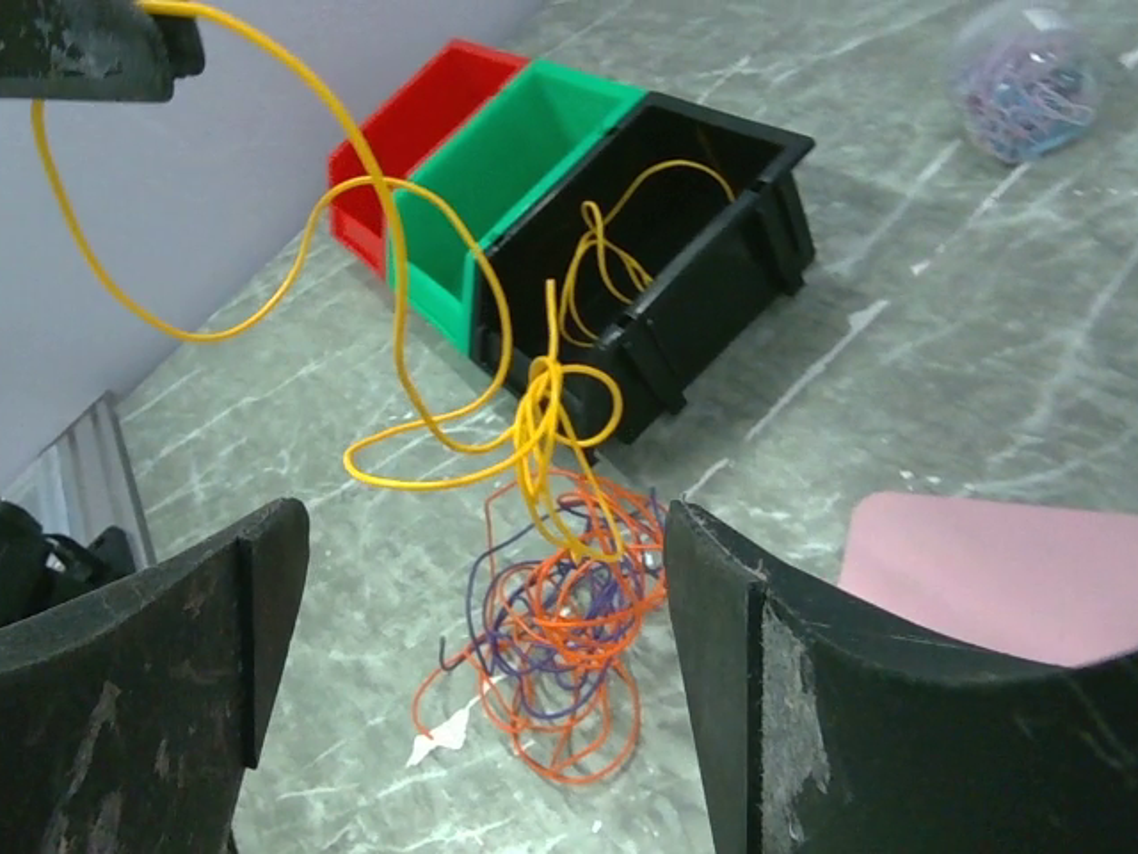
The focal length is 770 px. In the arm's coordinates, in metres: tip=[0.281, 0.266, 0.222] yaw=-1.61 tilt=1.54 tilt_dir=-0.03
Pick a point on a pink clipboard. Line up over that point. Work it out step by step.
Pink clipboard: pixel (1051, 586)
Spot straight below the gripper: (751, 775)
Offset right in the picture: about 0.121 m
Offset up in the picture: about 0.050 m
Picture right, in the arm's axes = (cos(yaw), sin(yaw)) = (cos(-1.61), sin(-1.61)) = (-0.039, -0.999)
Picture up, in the arm's axes = (-sin(yaw), cos(yaw)) = (0.999, -0.039)
Move = offset right * picture right + offset up * picture up = 0.121 * (-0.039, -0.999) + 0.050 * (0.999, -0.039) = (0.045, -0.123) m
Goal = tip + move = (0.281, 0.266) + (0.045, -0.123) = (0.326, 0.143) m
Length of the move = sqrt(0.045^2 + (-0.123)^2) = 0.131 m
Lined up before the move (within 0.02 m)? 0.131 >= 0.02, so no
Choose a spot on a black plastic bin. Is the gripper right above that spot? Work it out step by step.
Black plastic bin: pixel (722, 249)
Spot straight below the gripper: (751, 775)
Offset right in the picture: about 0.044 m (measured in the arm's xy plane; from this camera angle, the point appears left of the landing spot)
Offset up in the picture: about 0.212 m
Picture right, in the arm's axes = (cos(yaw), sin(yaw)) = (cos(-1.61), sin(-1.61)) = (-0.039, -0.999)
Picture up, in the arm's axes = (-sin(yaw), cos(yaw)) = (0.999, -0.039)
Move = offset right * picture right + offset up * picture up = 0.044 * (-0.039, -0.999) + 0.212 * (0.999, -0.039) = (0.210, -0.052) m
Goal = tip + move = (0.281, 0.266) + (0.210, -0.052) = (0.491, 0.214) m
Length of the move = sqrt(0.210^2 + (-0.052)^2) = 0.216 m
Lined up (within 0.02 m)? 0.216 >= 0.02, so no
